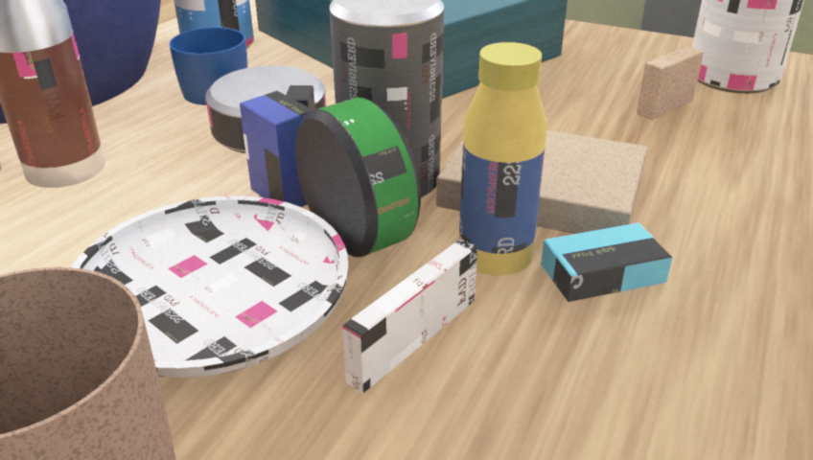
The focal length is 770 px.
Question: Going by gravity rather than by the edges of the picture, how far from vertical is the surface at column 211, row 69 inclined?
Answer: 2 deg

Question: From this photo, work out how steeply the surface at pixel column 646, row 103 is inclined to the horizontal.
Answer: 90 deg

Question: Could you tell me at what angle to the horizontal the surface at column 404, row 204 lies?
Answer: 86 deg

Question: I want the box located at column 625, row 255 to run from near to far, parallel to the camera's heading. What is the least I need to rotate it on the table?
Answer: 74 deg

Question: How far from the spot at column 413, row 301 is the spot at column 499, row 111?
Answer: 4.0in

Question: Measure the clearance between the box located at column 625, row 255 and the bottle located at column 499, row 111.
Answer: 0.2in

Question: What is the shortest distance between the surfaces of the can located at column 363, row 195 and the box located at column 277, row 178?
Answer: 0.3in

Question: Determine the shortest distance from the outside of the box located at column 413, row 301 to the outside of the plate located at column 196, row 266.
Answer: 1.0in

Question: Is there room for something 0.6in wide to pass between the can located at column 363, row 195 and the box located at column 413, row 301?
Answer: yes

